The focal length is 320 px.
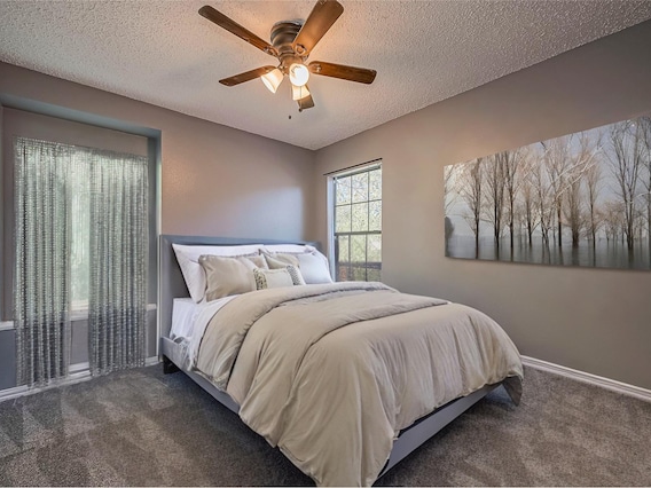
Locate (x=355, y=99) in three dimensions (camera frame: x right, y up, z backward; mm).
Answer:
(293, 1400, -3062)

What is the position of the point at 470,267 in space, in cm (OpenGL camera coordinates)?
(137, -22, -298)

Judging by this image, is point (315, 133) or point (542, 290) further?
point (315, 133)

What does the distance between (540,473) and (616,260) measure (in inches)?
61.8

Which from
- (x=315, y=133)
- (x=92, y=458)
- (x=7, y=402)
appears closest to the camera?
(x=92, y=458)

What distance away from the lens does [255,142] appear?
3.91 metres

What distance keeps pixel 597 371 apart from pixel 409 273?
1.70 meters

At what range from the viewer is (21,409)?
2207 mm

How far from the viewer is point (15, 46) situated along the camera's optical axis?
224cm

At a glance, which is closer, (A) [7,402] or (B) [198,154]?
(A) [7,402]

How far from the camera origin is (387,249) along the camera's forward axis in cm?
371

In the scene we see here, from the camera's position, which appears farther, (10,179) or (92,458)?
(10,179)

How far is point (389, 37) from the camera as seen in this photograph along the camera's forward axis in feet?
7.13

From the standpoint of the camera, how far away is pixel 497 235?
9.13 ft

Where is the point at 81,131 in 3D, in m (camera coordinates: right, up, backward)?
(-2.20, 1.02, -2.88)

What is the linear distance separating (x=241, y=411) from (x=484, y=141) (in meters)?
2.89

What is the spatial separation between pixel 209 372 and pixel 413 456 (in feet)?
4.18

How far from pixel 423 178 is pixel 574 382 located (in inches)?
84.7

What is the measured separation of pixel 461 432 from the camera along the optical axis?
71.8 inches

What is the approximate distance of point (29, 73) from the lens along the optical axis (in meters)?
2.50

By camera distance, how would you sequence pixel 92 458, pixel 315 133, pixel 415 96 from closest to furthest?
pixel 92 458
pixel 415 96
pixel 315 133

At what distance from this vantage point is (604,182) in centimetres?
223

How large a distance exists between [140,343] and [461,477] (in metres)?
2.86
